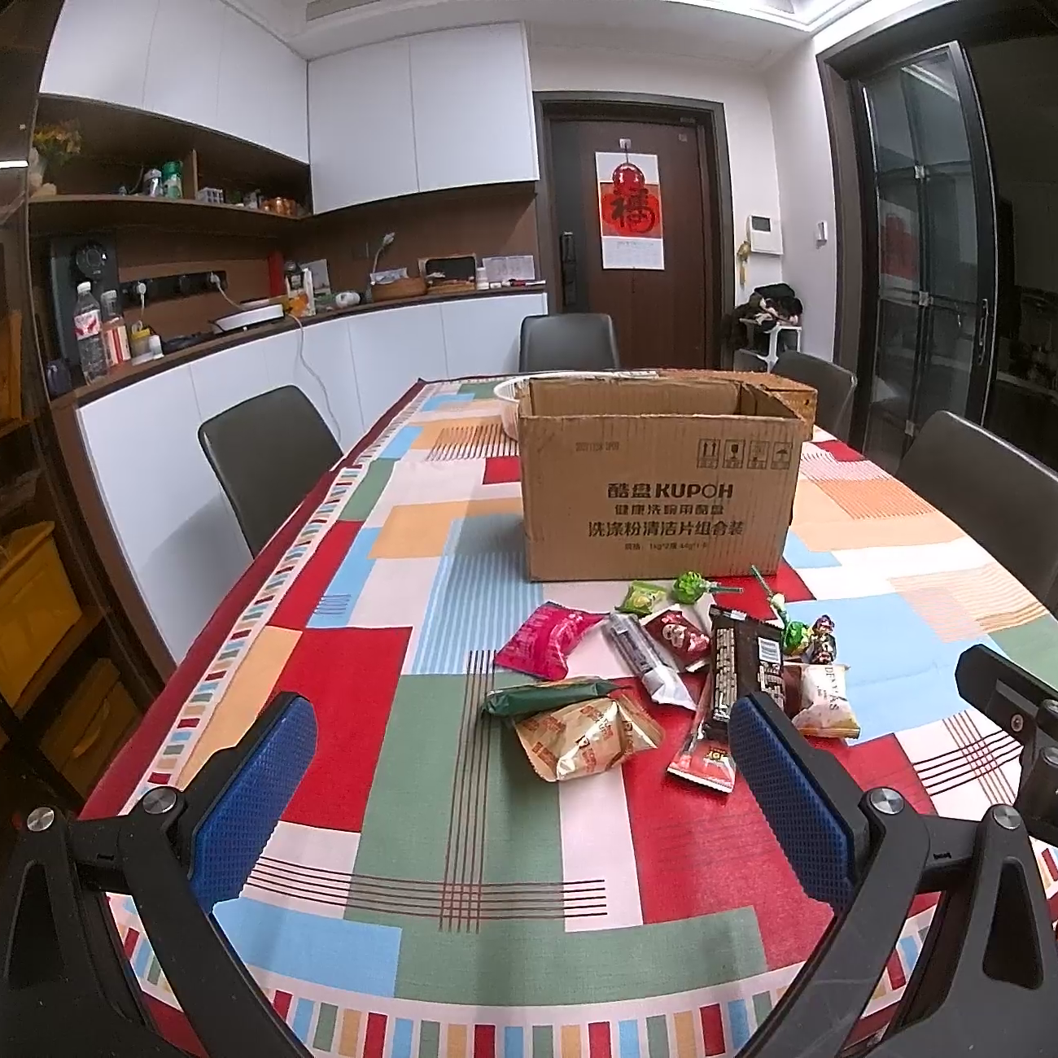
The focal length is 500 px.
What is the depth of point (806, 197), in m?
1.608
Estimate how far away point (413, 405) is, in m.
1.089
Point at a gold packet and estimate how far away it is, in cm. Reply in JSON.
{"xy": [589, 736], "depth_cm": 25.1}
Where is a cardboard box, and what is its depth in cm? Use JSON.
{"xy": [643, 475], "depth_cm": 37.8}
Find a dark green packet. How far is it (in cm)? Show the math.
Position in the image: (526, 699)
Edge pixels: (482, 707), (618, 684)
Apparent size = √((618 - 482)² + (707 - 684)²) = 138 px
Physical size ≈ 7.9 cm
Distance from the camera = focal length × physical size / apparent size = 500 × 7.9 / 138 = 28.6 cm
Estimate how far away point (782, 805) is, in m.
0.077
